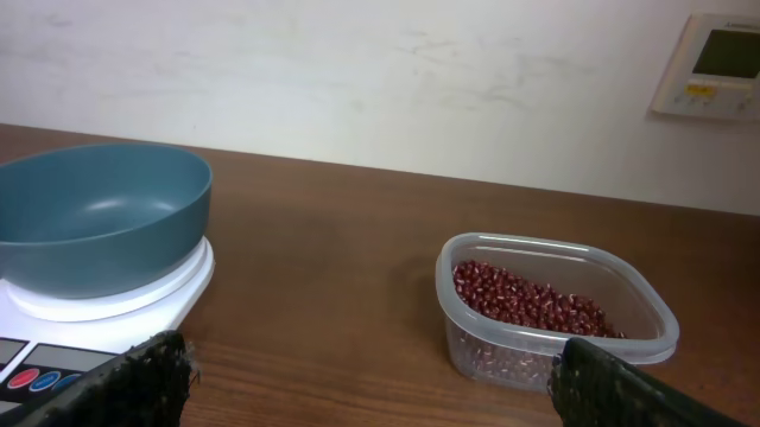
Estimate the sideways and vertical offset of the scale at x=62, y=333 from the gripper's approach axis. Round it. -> 0.22 m left, 0.12 m down
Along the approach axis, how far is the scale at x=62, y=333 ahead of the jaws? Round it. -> 0.14 m
